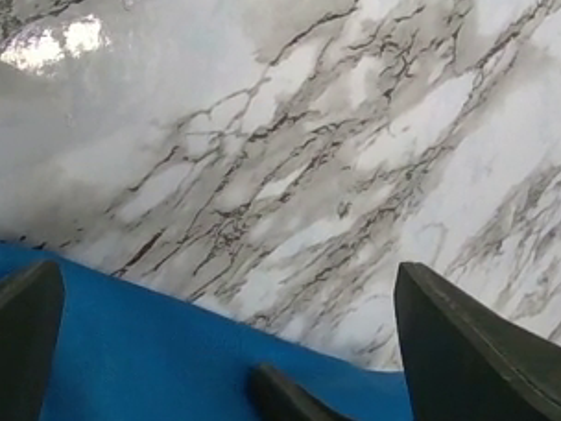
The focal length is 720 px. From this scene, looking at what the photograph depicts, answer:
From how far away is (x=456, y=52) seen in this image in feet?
0.891

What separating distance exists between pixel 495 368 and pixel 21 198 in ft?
0.351

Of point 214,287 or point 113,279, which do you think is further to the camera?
point 214,287

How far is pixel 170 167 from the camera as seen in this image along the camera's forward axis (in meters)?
0.185

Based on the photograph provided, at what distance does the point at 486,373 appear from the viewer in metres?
0.094

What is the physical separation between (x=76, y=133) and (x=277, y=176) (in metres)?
0.075

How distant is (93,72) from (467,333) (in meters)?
0.098

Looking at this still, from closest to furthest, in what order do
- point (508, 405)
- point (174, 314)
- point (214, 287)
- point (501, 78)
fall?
1. point (508, 405)
2. point (174, 314)
3. point (214, 287)
4. point (501, 78)

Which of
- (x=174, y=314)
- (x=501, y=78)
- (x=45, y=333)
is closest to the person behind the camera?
(x=45, y=333)

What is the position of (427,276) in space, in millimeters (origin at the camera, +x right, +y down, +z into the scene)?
(27, 12, 136)

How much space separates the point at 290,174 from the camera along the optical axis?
0.224 metres

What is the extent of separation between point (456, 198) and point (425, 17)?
0.100 metres

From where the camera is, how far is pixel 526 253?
0.419 metres

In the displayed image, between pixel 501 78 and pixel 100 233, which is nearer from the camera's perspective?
pixel 100 233

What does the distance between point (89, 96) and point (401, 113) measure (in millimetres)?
132

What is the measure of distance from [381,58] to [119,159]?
0.104 m

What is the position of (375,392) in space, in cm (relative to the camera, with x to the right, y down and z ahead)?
(3.4, 6.6, 26.6)

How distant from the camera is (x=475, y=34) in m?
0.278

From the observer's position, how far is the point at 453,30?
0.263m

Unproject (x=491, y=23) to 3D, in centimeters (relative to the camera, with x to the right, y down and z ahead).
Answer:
(8.3, -7.4, 28.4)

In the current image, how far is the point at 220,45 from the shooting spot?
0.181 metres

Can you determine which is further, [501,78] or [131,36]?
[501,78]

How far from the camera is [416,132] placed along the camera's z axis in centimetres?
27.1
